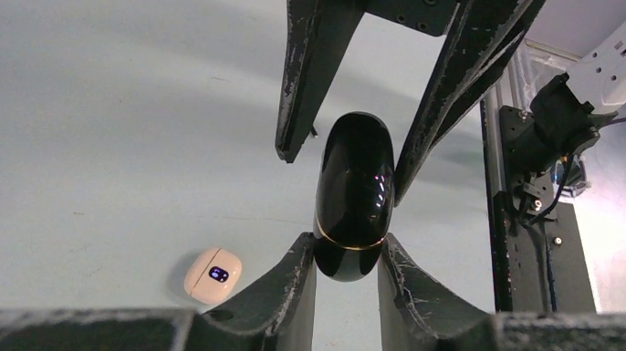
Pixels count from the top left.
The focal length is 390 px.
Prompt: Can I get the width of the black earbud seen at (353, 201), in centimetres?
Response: About 2.6 cm across.

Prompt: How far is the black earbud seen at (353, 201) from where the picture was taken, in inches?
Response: 4.9 in.

